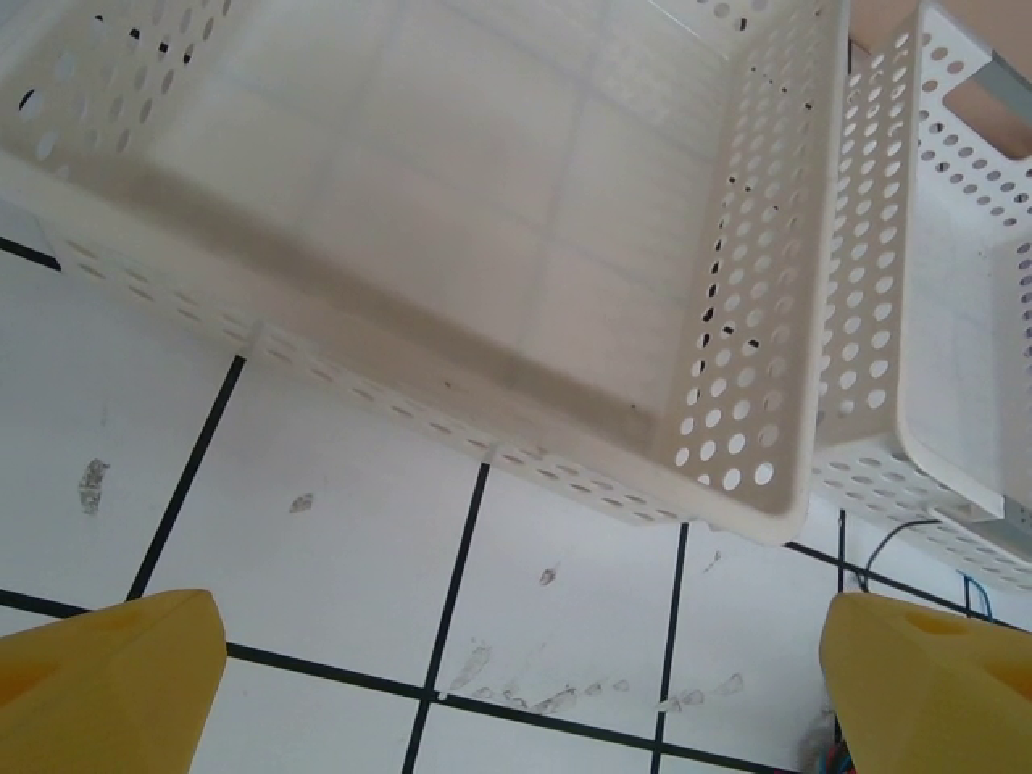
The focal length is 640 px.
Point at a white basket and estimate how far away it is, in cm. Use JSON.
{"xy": [528, 224], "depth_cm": 29.3}
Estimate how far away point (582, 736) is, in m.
0.241
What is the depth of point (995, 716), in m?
0.063
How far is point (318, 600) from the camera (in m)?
0.215
